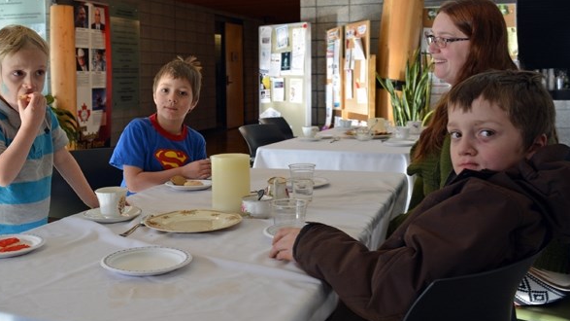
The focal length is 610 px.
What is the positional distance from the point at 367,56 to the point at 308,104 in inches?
49.5

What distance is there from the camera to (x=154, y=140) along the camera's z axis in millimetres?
2293

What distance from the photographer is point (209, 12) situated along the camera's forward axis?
39.9 ft

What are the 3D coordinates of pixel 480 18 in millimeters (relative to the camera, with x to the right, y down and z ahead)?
(590, -428, 1869)

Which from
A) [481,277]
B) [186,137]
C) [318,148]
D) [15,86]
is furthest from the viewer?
[318,148]

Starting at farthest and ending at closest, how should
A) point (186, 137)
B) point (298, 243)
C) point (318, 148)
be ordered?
point (318, 148), point (186, 137), point (298, 243)

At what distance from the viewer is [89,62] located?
319 inches

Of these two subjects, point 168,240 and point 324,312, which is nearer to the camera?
point 324,312

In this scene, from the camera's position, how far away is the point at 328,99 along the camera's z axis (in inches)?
293

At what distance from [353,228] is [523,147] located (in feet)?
1.37

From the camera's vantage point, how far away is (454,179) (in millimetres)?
1102

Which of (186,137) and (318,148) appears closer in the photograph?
(186,137)

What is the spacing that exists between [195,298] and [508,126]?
658 millimetres

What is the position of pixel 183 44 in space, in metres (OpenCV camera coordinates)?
(-1.88, -2.14, 11.24)

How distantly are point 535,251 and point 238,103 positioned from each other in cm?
1293

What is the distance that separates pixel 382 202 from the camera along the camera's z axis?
5.57 ft

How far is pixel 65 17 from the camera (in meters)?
7.18

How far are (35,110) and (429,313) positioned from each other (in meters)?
1.17

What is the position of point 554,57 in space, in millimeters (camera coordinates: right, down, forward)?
(2707, -1028, 6217)

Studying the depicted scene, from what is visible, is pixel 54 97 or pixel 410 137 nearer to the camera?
pixel 410 137

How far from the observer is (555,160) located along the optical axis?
106 centimetres

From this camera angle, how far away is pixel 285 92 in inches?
305

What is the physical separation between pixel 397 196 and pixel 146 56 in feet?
28.2
